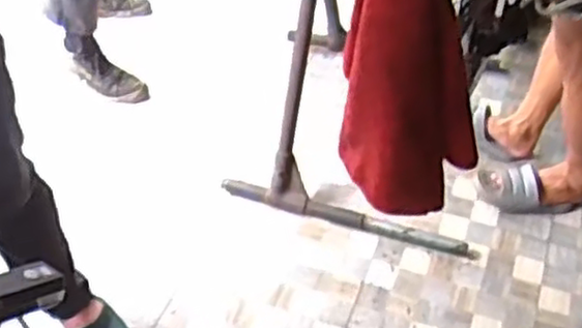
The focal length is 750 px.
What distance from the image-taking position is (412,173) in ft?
2.876

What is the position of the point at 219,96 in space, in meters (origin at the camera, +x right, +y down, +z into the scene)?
(-0.205, -0.194, 2.193)

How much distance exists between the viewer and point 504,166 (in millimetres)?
1899

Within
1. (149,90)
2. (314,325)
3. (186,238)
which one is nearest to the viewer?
(314,325)

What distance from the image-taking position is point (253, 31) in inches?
95.39

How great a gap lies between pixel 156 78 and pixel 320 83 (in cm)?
64.5

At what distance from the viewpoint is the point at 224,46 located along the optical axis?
7.770 ft

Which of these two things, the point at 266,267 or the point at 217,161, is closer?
the point at 266,267

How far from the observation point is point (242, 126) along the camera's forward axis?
208.4cm

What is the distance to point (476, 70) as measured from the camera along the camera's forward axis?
1.293 meters

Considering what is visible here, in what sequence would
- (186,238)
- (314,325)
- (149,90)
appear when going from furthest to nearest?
(149,90), (186,238), (314,325)

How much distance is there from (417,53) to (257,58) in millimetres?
1539

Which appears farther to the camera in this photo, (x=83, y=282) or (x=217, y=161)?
(x=217, y=161)

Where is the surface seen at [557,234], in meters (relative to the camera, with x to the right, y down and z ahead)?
(0.668, 0.177, 1.840)

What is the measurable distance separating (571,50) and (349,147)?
0.849m

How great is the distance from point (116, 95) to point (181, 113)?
0.622 ft

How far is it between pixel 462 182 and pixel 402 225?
204mm

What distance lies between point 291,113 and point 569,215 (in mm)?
753

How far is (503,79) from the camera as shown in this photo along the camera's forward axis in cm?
230.4

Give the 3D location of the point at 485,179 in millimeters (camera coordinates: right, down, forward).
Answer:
(498, 40, 1900)

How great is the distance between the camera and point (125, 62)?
230.6 centimetres

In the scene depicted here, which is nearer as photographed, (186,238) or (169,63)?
(186,238)

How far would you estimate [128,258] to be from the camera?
1798 mm
